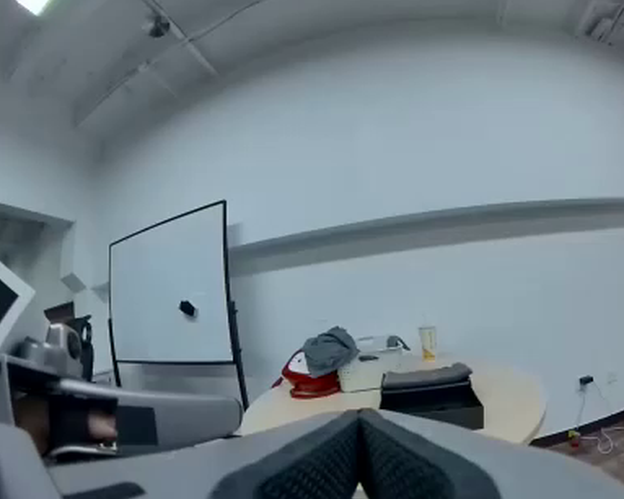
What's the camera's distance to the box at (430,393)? 1.7 feet
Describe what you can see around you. I'm in a room with tall, pale walls and a high ceiling, and my dark gripper fingers are at the bottom of the view. Ahead is a light, rounded table holding a red item with a grey cloth, a white bin, a black open container and a cup with yellow markings. A black-framed whiteboard stands to the left, and some cables hang from a wall outlet on the right.
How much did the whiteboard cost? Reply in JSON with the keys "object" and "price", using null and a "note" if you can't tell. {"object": "whiteboard", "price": null, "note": "The price can't be told from the photo."}
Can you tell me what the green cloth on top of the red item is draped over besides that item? The cloth on the red item is grey, not green, and it also seems to rest against the white bin beside it.
